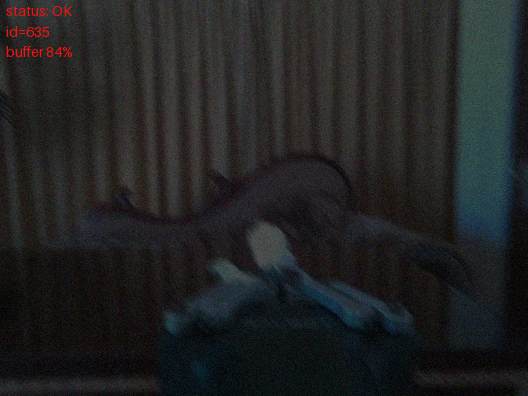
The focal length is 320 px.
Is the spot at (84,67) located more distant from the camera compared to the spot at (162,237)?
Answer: yes
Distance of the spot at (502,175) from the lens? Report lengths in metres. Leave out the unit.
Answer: 1.67
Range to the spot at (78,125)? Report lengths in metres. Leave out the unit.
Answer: 2.41
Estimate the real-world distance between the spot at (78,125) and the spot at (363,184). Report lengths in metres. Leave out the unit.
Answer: 2.21
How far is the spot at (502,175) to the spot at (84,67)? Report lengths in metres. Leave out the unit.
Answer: 2.80
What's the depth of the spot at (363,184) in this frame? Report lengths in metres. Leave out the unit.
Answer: 2.50
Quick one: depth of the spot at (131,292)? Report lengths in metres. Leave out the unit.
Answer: 0.49
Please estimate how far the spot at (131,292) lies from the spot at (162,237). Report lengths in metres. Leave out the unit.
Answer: 1.34
